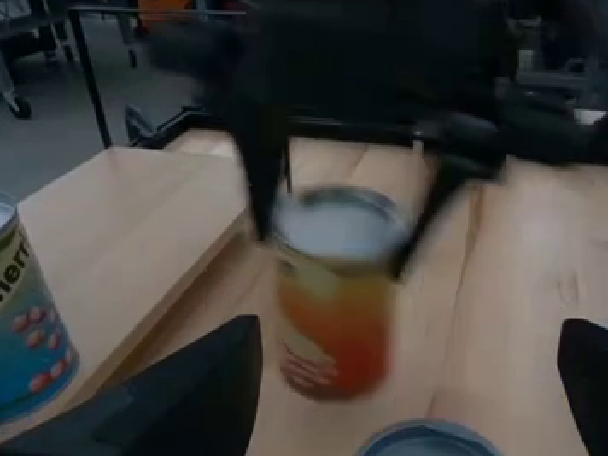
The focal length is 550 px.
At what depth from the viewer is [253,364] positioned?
100 millimetres

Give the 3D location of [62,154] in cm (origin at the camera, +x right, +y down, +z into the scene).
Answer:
(-122.4, -37.2, 301.7)

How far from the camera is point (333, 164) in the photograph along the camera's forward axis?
0.646m

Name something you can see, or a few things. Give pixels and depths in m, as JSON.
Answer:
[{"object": "orange can", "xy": [332, 289], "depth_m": 0.257}]

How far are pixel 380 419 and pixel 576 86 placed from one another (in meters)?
2.935

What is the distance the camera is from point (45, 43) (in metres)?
4.146

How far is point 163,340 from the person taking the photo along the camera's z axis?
40.6 centimetres

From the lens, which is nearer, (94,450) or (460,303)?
(94,450)

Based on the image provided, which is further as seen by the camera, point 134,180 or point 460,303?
point 134,180

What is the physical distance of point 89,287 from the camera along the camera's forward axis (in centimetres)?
39.2

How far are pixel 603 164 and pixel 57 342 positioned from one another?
57.4 centimetres

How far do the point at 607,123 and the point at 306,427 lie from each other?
507 millimetres

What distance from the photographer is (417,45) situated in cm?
16.1

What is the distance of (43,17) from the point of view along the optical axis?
12.549ft

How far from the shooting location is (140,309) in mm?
368

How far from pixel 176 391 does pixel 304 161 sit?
0.595 m

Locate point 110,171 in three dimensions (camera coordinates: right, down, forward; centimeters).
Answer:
(-18.3, -5.3, 56.0)

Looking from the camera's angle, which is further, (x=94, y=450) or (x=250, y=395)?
(x=250, y=395)
